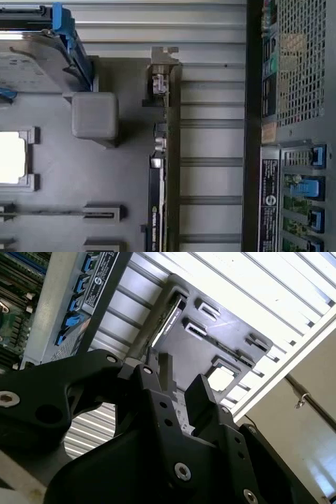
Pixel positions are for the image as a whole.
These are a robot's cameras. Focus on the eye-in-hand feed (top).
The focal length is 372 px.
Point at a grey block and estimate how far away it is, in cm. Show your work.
Position in the image: (96, 117)
Opposite edges: (93, 91), (95, 141)
Span in pixels = √((95 − 93)² + (141 − 91)²) = 50 px
Real span ≈ 3.1 cm
Distance = focal length × real span / span in pixels = 372 × 3.1 / 50 = 23.1 cm
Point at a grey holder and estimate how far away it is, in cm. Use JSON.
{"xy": [60, 176], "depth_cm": 37.3}
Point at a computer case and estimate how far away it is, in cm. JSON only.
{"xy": [285, 130], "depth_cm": 29.6}
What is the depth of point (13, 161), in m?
0.36
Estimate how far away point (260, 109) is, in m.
0.36
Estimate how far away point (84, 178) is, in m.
0.37
